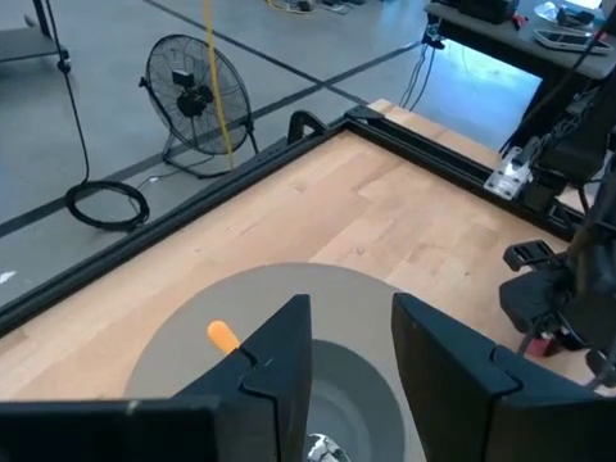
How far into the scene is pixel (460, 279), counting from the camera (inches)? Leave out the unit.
22.6

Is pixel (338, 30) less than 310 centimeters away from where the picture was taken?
no

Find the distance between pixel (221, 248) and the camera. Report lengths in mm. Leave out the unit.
554

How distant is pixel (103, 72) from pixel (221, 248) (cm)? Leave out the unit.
268.3

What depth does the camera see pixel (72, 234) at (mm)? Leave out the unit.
1656

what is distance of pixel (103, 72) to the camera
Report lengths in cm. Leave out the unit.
270.1

